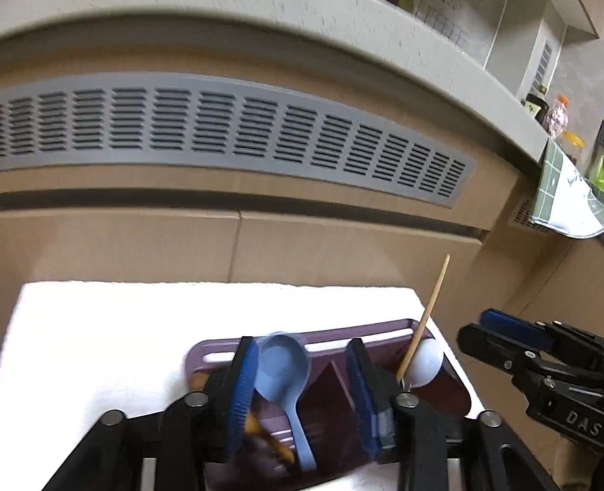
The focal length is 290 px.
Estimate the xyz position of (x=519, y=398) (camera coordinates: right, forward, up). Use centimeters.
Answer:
(69.7, 62.4, -46.6)

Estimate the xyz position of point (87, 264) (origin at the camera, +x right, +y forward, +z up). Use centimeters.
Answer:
(-23.7, 25.5, -1.6)

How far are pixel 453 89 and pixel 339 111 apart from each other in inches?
4.86

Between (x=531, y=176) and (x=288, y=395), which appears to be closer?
(x=288, y=395)

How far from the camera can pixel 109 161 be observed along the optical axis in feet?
0.67

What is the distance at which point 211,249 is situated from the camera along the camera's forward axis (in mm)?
305

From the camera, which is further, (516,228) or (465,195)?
(516,228)

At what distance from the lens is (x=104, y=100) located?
172 mm

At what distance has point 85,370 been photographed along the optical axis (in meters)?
0.19

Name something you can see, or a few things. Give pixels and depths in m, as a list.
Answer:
- blue spoon [285, 373]: 0.143 m
- chopstick [423, 321]: 0.192 m
- white cloth [111, 326]: 0.236 m
- purple utensil holder [336, 401]: 0.172 m
- grey vent grille [223, 129]: 0.227 m

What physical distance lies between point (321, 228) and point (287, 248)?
4.5cm

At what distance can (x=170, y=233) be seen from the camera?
27.5cm

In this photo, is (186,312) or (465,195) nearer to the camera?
(186,312)

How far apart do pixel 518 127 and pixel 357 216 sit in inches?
10.40

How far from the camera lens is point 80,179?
20.2 cm

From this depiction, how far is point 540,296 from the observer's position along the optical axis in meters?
0.63

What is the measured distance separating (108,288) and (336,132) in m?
0.29

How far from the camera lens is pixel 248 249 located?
1.054ft
